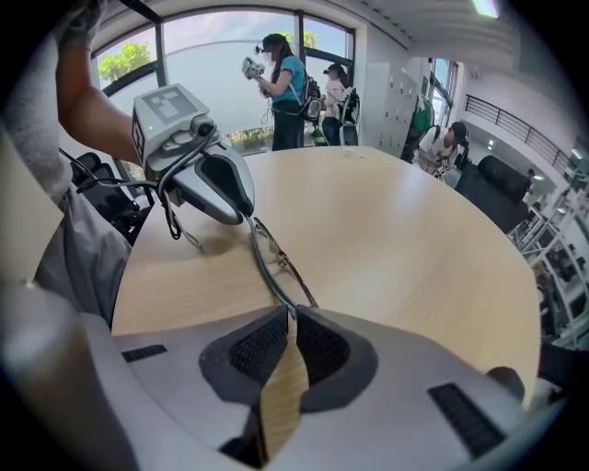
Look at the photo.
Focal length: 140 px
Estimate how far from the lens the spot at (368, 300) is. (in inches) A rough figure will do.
5 inches.

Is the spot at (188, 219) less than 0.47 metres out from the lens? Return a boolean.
True

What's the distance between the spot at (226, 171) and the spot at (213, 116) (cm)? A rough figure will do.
207 centimetres.

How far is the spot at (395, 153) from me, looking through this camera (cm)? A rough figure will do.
200 centimetres.

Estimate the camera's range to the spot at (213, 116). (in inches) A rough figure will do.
51 inches.

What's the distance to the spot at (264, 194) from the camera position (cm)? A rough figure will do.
29 centimetres.

